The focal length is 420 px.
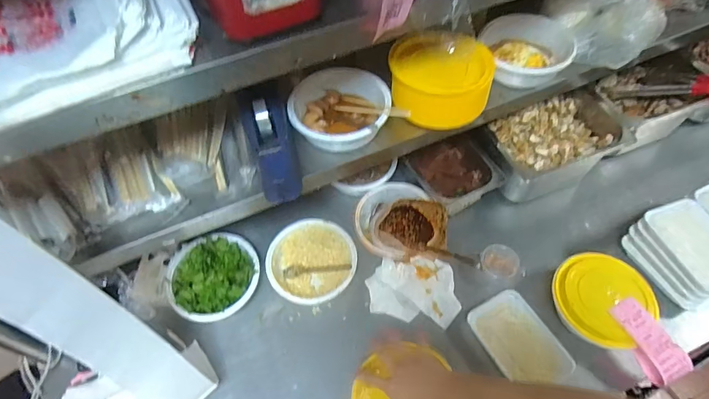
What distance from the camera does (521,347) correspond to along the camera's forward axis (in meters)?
0.720

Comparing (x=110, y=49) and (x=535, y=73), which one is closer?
(x=110, y=49)

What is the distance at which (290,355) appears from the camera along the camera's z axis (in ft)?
2.492

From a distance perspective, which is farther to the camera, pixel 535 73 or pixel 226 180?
pixel 535 73

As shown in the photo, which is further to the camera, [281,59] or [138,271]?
[138,271]

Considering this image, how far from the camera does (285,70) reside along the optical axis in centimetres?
50.4

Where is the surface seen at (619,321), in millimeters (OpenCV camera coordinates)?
(444, 204, 700)

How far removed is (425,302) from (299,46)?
1.709 ft

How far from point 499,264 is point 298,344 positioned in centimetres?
41.1

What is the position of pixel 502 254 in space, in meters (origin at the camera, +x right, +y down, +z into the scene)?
(0.285, 0.106, 0.808)

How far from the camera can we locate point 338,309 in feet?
2.593

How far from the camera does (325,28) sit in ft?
1.658

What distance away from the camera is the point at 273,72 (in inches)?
19.59

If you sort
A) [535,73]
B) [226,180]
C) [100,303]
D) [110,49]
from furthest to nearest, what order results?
1. [535,73]
2. [226,180]
3. [100,303]
4. [110,49]

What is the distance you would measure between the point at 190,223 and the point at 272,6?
35.1cm

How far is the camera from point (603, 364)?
735mm

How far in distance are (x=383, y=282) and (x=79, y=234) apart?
51.3 centimetres

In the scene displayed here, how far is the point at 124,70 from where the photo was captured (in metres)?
0.436

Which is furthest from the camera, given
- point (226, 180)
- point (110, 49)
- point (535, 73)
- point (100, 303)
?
point (535, 73)

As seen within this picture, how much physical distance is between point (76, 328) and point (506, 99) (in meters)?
0.760

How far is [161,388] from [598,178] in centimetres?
96.9

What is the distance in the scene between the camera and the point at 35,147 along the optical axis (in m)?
0.447

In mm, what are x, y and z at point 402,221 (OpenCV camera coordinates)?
(94, 43, 828)
